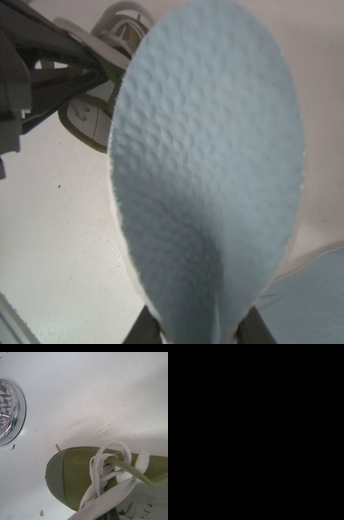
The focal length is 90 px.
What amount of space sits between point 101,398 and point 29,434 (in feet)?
0.596

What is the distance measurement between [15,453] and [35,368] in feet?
0.663

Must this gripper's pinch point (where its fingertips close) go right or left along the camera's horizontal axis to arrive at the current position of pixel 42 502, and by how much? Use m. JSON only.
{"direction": "left", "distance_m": 0.098}

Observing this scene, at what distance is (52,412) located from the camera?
0.732ft

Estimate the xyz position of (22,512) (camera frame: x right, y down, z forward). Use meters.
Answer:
(-0.131, 0.157, 0.219)

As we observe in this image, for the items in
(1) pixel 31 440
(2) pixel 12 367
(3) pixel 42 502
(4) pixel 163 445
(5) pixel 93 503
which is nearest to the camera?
(5) pixel 93 503

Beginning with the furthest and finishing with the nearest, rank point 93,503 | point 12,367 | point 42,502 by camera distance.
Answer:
1. point 12,367
2. point 42,502
3. point 93,503

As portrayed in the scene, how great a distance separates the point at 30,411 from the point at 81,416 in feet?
0.436

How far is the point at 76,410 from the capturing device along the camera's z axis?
20.2 centimetres

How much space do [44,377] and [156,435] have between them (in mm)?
270

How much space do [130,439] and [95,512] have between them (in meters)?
0.131

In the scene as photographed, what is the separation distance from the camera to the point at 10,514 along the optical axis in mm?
230

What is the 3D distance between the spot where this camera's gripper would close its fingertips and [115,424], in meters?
0.117

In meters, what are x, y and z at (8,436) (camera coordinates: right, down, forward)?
(-0.171, 0.001, 0.243)

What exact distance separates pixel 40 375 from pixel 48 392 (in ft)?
0.164

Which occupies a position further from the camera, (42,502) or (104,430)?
(42,502)

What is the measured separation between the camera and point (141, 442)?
15.2cm

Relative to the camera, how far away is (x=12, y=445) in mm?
252

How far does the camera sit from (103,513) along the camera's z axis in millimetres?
61

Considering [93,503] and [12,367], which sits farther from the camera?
[12,367]

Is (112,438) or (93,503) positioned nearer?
(93,503)

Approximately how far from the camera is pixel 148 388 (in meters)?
0.159

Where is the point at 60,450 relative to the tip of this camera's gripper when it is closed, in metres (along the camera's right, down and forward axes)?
(-0.061, -0.025, 0.111)

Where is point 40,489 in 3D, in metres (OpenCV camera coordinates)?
(-0.090, 0.107, 0.210)

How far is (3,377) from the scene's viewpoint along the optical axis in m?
0.289

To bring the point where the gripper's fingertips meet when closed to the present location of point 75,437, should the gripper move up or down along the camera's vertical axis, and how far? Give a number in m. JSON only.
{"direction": "up", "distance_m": 0.050}

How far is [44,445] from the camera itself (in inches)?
8.66
